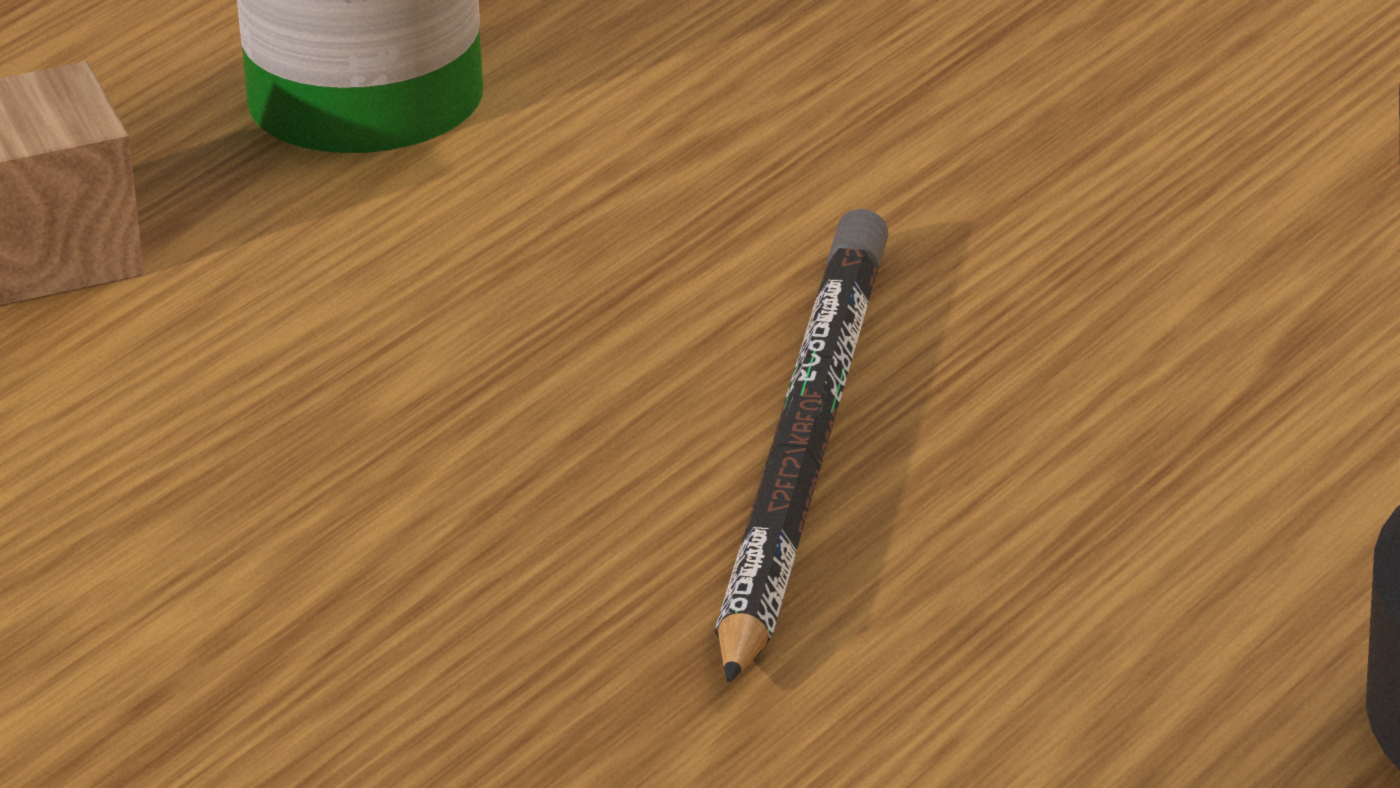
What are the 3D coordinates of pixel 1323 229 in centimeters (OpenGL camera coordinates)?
(11.9, 3.1, -91.4)

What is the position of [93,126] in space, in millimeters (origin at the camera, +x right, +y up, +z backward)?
(-114, 50, -899)

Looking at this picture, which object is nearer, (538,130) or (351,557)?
(351,557)

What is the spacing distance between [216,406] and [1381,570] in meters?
0.228

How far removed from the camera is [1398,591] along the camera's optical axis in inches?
29.77

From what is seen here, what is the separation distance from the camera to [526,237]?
92.1cm

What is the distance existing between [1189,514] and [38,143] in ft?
0.747

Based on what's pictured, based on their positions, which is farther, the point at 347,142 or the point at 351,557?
the point at 347,142

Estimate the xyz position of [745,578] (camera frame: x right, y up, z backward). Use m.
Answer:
(0.008, -0.031, -0.806)

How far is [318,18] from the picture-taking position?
93.4cm

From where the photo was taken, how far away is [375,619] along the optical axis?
0.816 meters

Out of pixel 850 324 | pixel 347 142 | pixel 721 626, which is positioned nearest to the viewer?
pixel 721 626

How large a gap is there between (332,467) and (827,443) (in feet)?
0.291

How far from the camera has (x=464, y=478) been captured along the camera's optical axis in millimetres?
851

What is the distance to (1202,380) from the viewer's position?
2.856ft

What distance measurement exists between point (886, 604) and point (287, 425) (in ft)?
0.403

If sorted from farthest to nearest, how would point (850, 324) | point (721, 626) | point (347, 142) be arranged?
point (347, 142) > point (850, 324) > point (721, 626)

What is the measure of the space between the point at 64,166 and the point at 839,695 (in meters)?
0.198

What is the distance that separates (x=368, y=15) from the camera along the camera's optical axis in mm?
933

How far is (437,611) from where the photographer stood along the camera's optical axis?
2.680ft

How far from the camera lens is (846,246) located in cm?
89.6

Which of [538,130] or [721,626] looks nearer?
[721,626]

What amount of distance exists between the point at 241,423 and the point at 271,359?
22 mm
